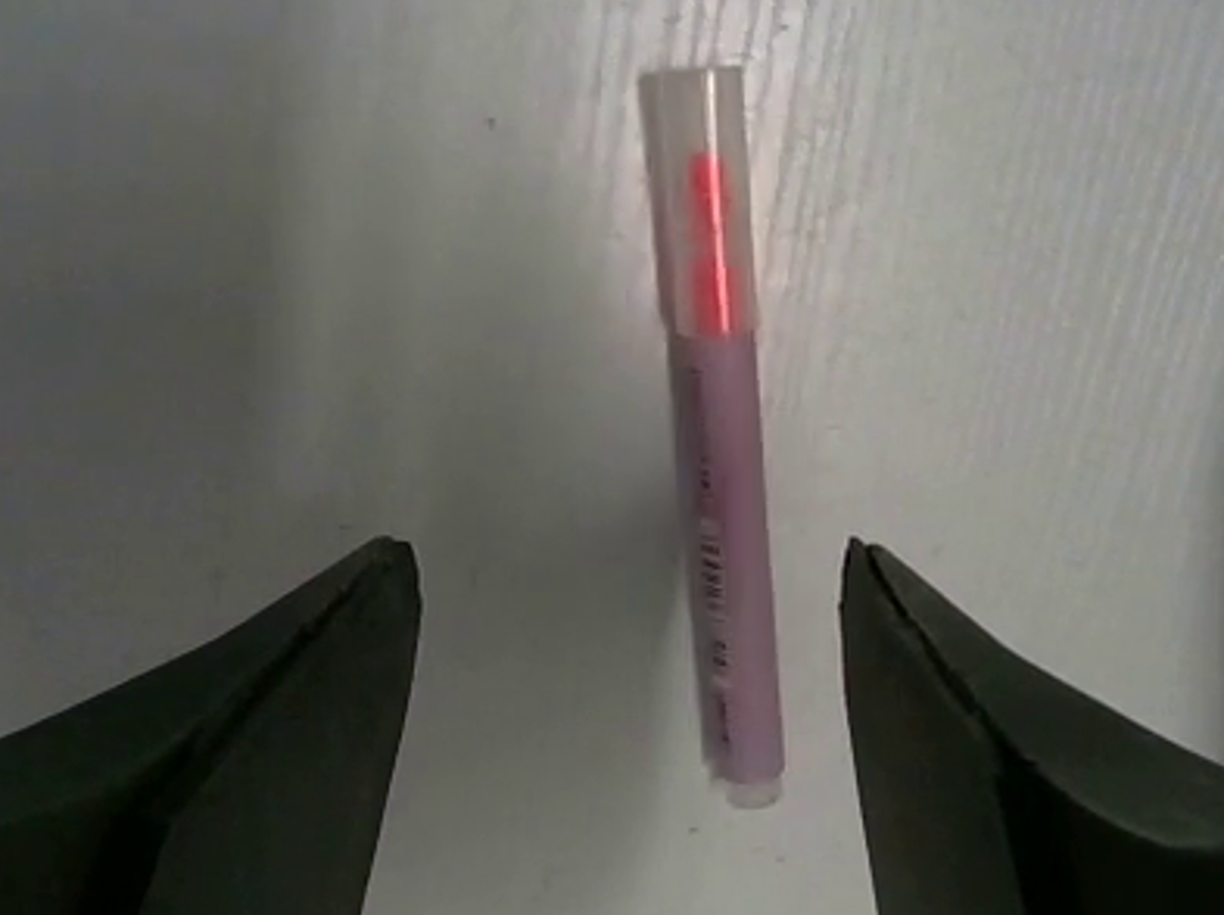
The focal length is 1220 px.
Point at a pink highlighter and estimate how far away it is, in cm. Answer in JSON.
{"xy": [692, 107], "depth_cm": 17.9}
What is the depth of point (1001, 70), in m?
0.187
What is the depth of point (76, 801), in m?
0.071
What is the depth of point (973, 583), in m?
0.209
